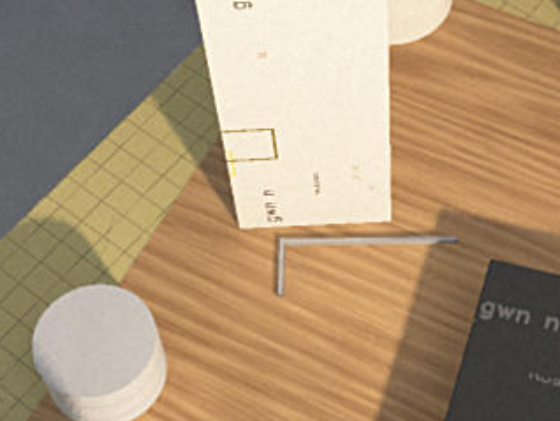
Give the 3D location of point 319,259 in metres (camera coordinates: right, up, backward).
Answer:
(0.017, -0.022, -0.618)

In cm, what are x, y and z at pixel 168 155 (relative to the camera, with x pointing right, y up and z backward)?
(-5.2, 2.5, -65.4)

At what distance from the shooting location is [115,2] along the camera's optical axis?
179.4 centimetres

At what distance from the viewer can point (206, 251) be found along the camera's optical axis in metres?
0.625

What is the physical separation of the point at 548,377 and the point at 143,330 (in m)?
0.163

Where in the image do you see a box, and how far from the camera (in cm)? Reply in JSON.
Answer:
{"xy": [294, 6], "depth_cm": 50.0}

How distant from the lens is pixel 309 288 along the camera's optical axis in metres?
0.611

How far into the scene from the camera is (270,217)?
0.621 metres

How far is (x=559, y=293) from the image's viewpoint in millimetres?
575

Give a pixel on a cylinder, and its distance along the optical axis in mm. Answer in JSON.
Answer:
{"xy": [99, 354], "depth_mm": 568}

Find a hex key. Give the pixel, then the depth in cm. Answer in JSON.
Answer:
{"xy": [346, 242], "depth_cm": 61.9}

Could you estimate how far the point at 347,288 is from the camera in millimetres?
610

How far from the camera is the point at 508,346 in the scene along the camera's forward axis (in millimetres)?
564

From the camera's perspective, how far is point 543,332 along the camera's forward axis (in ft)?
1.859

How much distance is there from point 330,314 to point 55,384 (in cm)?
12.1
